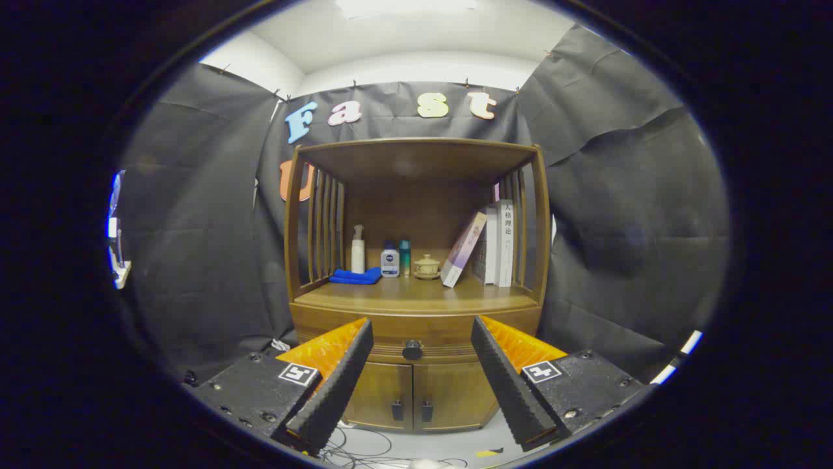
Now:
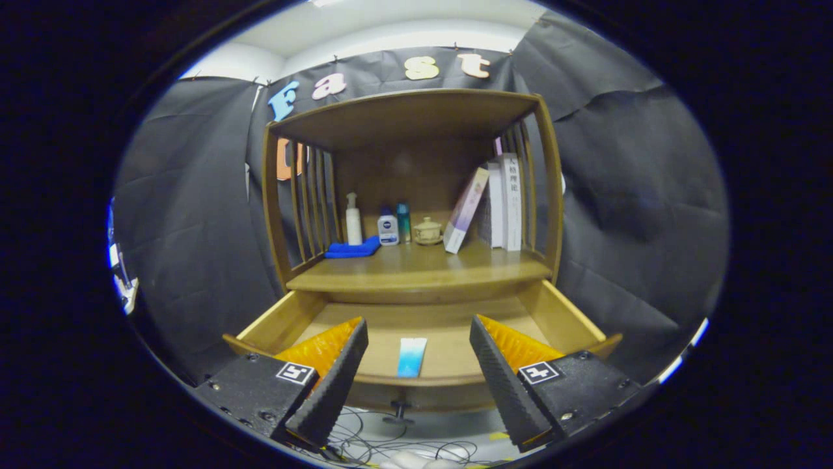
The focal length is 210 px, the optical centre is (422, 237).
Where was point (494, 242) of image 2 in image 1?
[487, 279]
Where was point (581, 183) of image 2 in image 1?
[571, 225]
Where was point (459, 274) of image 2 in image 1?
[454, 303]
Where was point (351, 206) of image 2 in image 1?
[358, 237]
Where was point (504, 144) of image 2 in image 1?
[502, 190]
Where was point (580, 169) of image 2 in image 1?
[571, 211]
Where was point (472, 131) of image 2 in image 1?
[474, 176]
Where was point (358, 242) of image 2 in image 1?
[361, 271]
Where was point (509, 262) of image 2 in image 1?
[500, 296]
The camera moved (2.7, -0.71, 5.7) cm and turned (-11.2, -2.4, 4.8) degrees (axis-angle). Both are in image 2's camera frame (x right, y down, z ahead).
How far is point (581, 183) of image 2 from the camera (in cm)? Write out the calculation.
Match in image 1: (571, 225)
Lens distortion: too large to triangulate
Depth ≈ 68.6 cm
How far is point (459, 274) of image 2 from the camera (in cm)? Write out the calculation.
Match in image 1: (454, 303)
Lens distortion: too large to triangulate
Depth ≈ 37.8 cm
